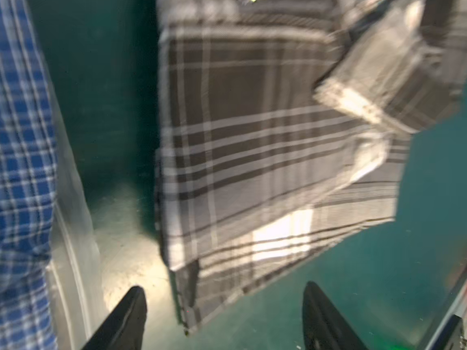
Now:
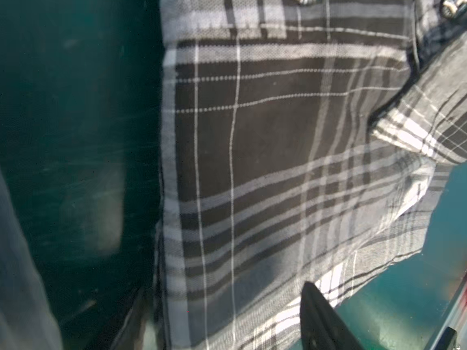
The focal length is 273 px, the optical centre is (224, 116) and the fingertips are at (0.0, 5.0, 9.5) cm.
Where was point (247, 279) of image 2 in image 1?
[222, 195]
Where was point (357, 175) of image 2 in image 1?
[307, 129]
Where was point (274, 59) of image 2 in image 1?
[231, 35]
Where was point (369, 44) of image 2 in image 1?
[301, 26]
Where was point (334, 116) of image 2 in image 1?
[279, 78]
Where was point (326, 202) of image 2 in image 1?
[283, 148]
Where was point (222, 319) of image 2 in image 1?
[203, 221]
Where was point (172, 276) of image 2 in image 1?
[167, 183]
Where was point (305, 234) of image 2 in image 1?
[267, 170]
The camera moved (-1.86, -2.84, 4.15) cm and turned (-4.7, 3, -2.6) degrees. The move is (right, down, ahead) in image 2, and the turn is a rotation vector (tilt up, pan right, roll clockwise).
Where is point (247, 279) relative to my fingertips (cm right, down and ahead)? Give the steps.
In image 1: (222, 195)
Lens distortion: small
Corrected for the turn = (222, 195) rotated by (4.7, -3, 2.6) degrees = (205, 171)
Disparity in y = 171 - 279 = -108 px
Pixels from centre = 171 - 116 = 55 px
Depth = (focal length · move down - pixels from centre · move ahead) / disparity = (273 · (-2.84) - 55 · 4.15) / (-108) = (-775.32 - 228.25) / (-108) = -1003.57 / (-108) = 9.3 cm
Right of the camera ≈ 0.8 cm
Down from the camera ≈ 5.2 cm
Offset = (right, down, depth) - fingertips = (0.8, 5.2, 9.3) - (0.0, 5.0, 9.5) = (0.8, 0.2, -0.2) cm
Would closing now pinch that exact spot? yes
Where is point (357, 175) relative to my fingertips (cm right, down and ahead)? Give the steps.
In image 1: (307, 129)
Lens distortion: small
Corrected for the turn = (307, 129) rotated by (4.7, -3, 2.6) degrees = (291, 110)
Disparity in x = 291 - 357 = -66 px
Pixels from centre = 291 - 224 = 67 px
Depth = (focal length · move right - pixels from centre · move ahead) / disparity = (273 · (-1.86) - 67 · 4.15) / (-66) = (-507.78 - 278.05) / (-66) = -785.83 / (-66) = 11.9 cm
Right of the camera ≈ 5.8 cm
Down from the camera ≈ 2.4 cm
Offset = (right, down, depth) - fingertips = (5.8, 2.4, 11.9) - (0.0, 5.0, 9.5) = (5.8, -2.6, 2.4) cm
Would closing now pinch that exact spot? no
